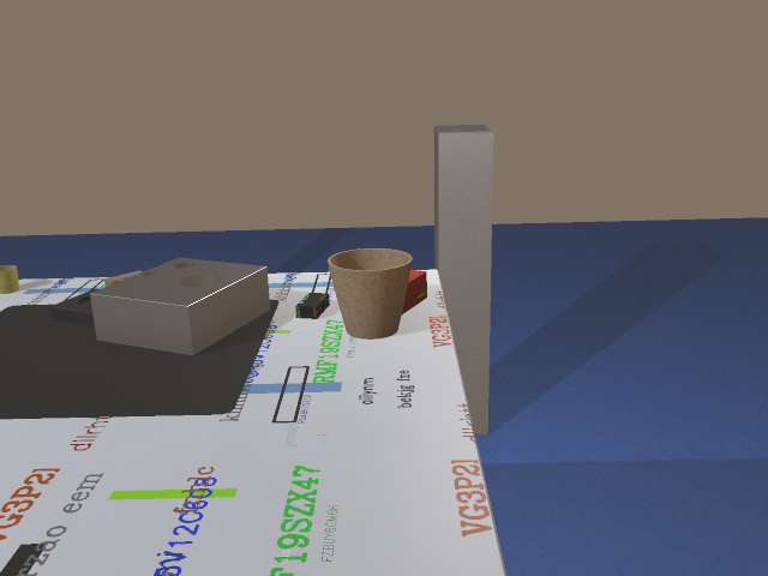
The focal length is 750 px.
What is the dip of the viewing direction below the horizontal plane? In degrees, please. 18
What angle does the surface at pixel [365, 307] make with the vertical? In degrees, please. 12
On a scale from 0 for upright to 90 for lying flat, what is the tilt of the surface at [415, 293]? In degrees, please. 0
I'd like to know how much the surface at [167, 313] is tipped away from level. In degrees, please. 90
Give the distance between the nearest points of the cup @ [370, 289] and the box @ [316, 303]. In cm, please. 4.5
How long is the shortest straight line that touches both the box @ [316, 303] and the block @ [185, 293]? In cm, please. 4.5
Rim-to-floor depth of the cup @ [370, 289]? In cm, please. 8.2
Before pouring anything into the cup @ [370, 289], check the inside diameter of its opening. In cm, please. 9.4
